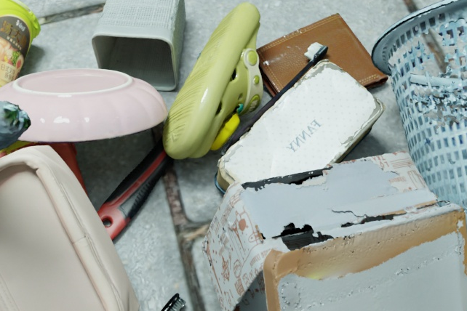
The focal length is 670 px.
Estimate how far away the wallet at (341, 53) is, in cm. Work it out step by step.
Edges: (261, 75), (386, 76)
True size ≈ 14.1 cm
Size in the image = √((386 − 261)² + (76 − 75)²) = 125 px
Distance = focal length × true size ÷ size in the image = 670 × 14.1 ÷ 125 = 75.6 cm
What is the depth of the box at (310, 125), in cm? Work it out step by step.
Edges: (343, 70), (224, 190)
True size ≈ 17.0 cm
Size in the image = √((343 − 224)² + (190 − 70)²) = 169 px
Distance = focal length × true size ÷ size in the image = 670 × 17.0 ÷ 169 = 67.4 cm
